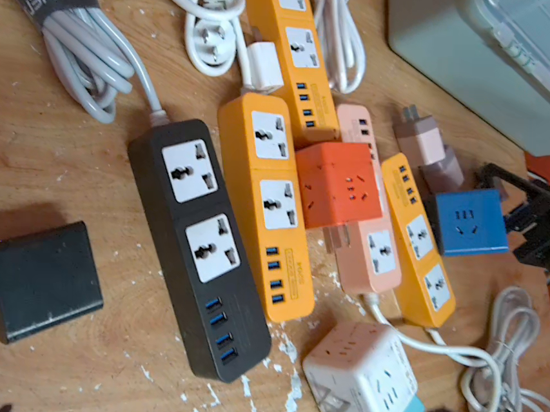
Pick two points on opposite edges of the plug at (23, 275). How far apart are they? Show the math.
Real size ≈ 4.6 cm
Endpoints: (15, 238), (37, 332)
Size in pixels = √((37 − 15)² + (332 − 238)²) = 97 px
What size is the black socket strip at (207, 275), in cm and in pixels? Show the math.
Real size ≈ 15.6 cm
Endpoints: (163, 125), (238, 376)
Size in pixels = √((238 − 163)² + (376 − 125)²) = 262 px
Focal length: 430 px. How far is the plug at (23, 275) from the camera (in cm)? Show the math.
Distance from the camera = focal length × real size / size in pixels = 430 × 4.6 / 97 = 20.4 cm
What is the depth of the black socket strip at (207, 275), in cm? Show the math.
Distance from the camera = focal length × real size / size in pixels = 430 × 15.6 / 262 = 25.6 cm
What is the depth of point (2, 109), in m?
0.248
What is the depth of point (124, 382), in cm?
26.1
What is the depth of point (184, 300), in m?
0.274
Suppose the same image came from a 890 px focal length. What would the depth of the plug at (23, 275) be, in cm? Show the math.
Distance from the camera = focal length × real size / size in pixels = 890 × 4.6 / 97 = 42.2 cm
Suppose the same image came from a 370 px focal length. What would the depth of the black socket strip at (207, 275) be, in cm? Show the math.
Distance from the camera = focal length × real size / size in pixels = 370 × 15.6 / 262 = 22.0 cm
